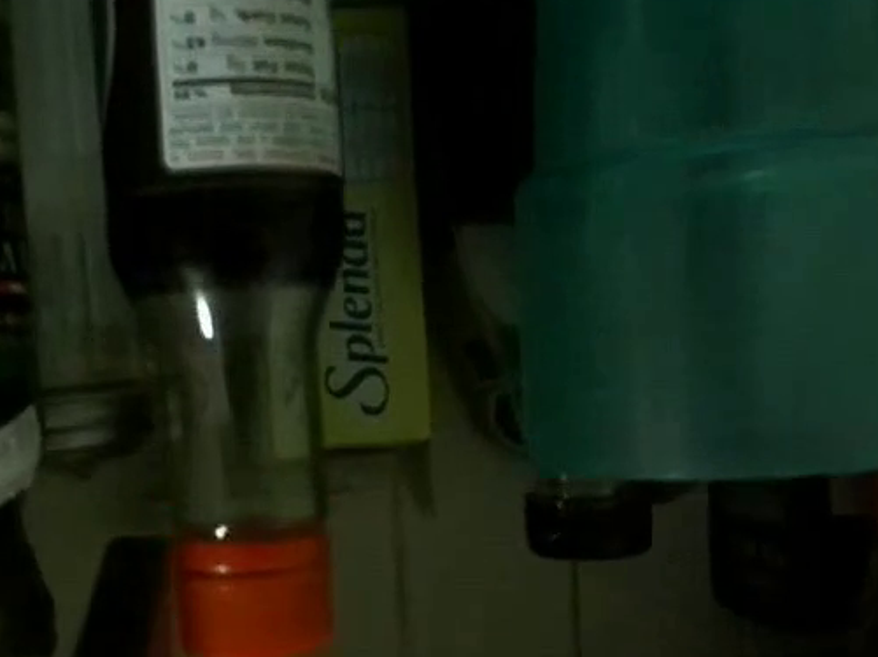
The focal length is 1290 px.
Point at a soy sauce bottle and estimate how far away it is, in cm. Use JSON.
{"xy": [225, 162], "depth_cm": 23.2}
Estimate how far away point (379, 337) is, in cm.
46.1
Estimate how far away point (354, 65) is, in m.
0.451
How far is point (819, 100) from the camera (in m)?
0.259
